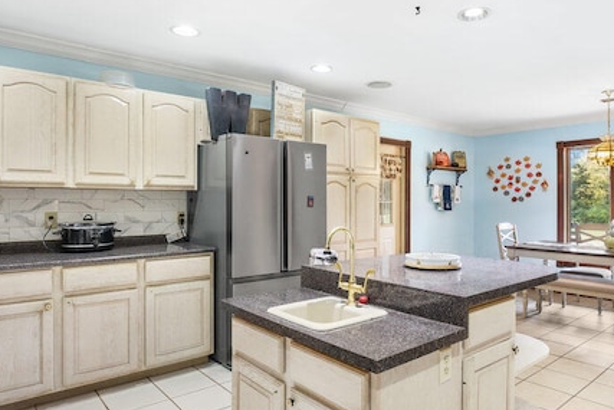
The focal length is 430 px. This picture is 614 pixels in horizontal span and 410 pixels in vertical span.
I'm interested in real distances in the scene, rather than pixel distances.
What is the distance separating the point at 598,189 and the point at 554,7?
12.8 ft

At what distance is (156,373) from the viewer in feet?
10.5

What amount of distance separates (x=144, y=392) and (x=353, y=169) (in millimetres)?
2692

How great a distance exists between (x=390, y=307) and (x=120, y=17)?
2360 millimetres

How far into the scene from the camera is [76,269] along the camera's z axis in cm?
282

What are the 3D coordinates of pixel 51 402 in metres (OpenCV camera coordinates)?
(-1.62, 1.25, 2.84)

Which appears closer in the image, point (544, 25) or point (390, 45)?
point (544, 25)

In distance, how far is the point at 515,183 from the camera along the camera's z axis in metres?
5.96

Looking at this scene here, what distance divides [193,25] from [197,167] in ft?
3.78

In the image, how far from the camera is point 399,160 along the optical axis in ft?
17.7

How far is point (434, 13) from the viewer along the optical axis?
97.9 inches

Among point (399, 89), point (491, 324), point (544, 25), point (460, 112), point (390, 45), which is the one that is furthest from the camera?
point (460, 112)

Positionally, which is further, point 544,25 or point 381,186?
point 381,186

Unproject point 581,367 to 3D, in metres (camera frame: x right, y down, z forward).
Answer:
(2.11, 1.25, 3.14)

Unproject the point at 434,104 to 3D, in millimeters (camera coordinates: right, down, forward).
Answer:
(1461, -1143, 4780)

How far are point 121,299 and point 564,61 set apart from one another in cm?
370

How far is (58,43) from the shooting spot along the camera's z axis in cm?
314

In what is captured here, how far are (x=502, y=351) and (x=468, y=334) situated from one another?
34cm

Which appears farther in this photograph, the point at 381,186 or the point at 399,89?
the point at 381,186

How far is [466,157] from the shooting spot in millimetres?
6295

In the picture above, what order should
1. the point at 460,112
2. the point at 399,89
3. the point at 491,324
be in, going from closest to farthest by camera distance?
the point at 491,324 < the point at 399,89 < the point at 460,112

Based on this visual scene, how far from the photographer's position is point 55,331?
276cm

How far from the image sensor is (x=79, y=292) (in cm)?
283
